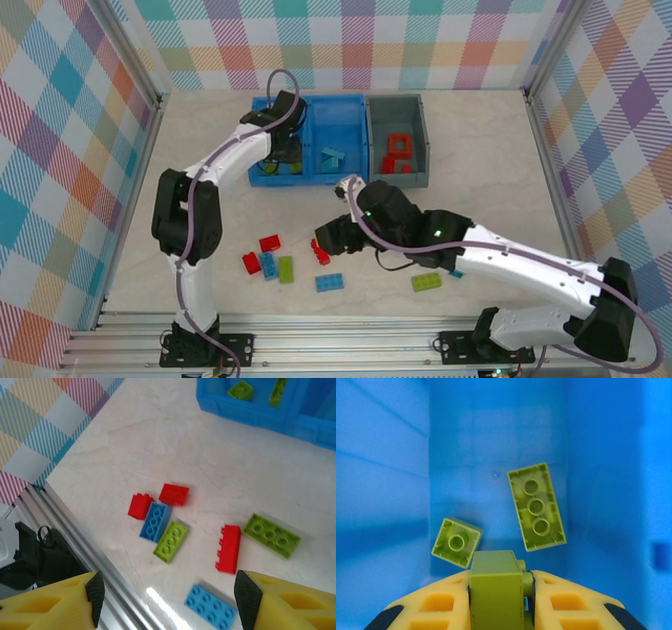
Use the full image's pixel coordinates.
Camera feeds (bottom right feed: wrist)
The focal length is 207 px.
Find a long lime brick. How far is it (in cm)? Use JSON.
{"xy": [537, 507], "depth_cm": 16.3}
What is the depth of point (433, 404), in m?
0.19
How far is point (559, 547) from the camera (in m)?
0.18
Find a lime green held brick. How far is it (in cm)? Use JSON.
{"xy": [494, 575], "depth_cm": 7.2}
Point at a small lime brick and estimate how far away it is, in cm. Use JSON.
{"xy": [457, 542], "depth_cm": 16.8}
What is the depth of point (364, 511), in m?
0.11
